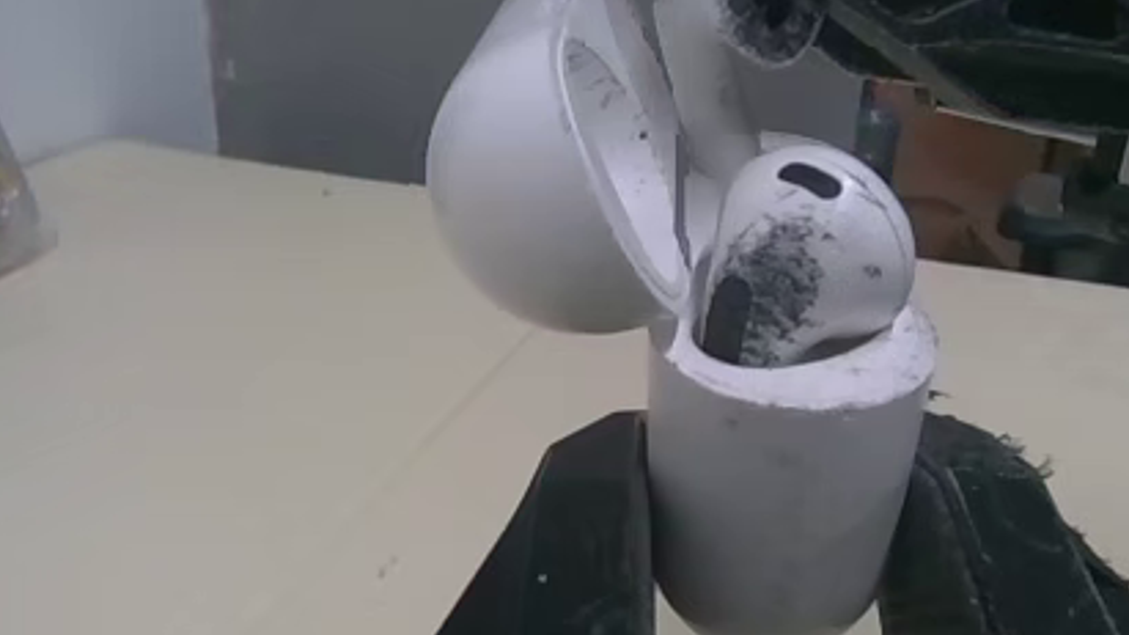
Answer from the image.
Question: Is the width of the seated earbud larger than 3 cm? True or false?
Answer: false

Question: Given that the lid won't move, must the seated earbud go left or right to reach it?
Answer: left

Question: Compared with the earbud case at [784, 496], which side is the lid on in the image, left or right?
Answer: left

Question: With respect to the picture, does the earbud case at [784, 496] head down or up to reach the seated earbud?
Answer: up

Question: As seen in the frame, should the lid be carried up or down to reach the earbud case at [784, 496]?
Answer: down

